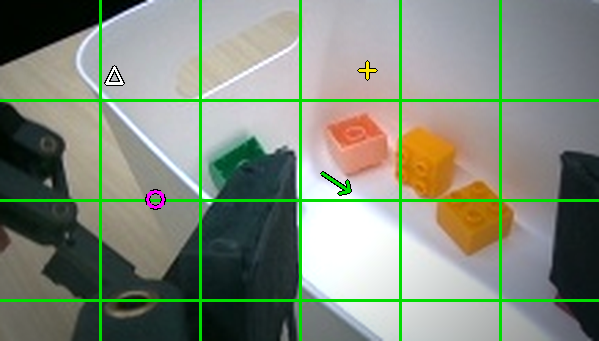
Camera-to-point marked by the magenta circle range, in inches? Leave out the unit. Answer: 10.8
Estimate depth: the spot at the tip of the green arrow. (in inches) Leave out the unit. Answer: 14.9
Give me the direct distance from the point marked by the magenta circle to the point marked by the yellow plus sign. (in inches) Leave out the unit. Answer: 6.4
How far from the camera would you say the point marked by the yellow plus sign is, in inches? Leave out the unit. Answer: 14.7
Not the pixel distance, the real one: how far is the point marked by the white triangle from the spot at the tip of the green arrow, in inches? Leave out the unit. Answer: 6.3
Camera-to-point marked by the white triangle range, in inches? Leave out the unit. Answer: 11.1
